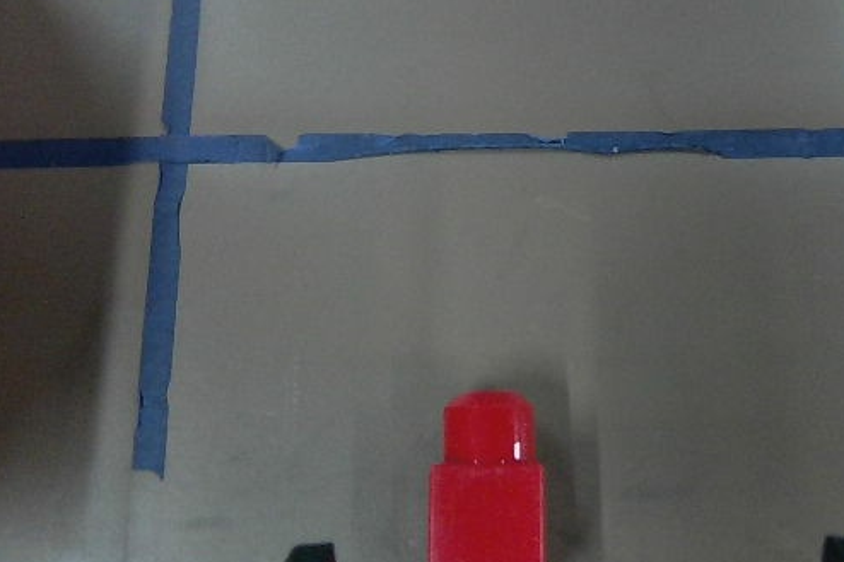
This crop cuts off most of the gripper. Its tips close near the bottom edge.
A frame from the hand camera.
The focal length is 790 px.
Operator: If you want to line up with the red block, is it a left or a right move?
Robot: Left
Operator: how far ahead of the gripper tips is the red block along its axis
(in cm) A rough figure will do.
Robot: 5 centimeters
